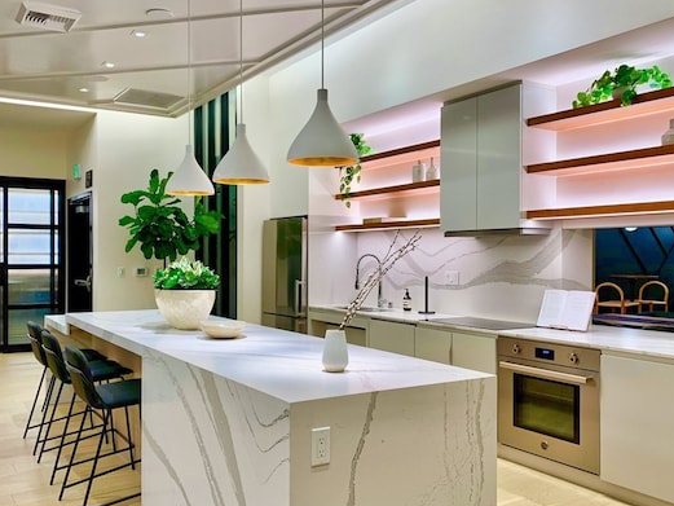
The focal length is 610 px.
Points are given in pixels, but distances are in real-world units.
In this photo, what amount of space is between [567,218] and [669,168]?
0.67 meters

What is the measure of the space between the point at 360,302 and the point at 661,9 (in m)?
2.25

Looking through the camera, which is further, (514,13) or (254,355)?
(514,13)

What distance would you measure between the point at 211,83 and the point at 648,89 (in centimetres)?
383

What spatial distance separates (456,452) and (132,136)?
6370 millimetres

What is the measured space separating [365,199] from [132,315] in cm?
264

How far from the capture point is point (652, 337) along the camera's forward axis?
386cm

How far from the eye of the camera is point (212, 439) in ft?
8.06

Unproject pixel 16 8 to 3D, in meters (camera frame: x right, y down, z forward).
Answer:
(-2.13, -1.63, 4.02)

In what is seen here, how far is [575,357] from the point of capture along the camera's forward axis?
12.1 feet

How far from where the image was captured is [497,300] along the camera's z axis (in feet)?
16.1

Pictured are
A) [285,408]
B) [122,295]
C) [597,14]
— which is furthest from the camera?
[122,295]

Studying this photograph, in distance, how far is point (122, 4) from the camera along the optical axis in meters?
4.01

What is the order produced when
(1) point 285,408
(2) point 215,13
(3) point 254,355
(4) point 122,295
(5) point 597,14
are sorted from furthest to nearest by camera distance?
(4) point 122,295 > (2) point 215,13 > (5) point 597,14 > (3) point 254,355 > (1) point 285,408

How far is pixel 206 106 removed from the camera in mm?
7375

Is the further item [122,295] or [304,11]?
[122,295]

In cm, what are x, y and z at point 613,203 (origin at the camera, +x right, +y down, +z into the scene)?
(185, -33, 421)

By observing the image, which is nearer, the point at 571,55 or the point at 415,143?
the point at 571,55

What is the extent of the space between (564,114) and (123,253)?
17.8ft

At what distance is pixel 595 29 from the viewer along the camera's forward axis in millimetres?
3543

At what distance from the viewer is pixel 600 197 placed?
14.1 feet

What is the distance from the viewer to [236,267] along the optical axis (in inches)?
269

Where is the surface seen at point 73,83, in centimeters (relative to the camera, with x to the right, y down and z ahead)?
(-258, -165, 590)
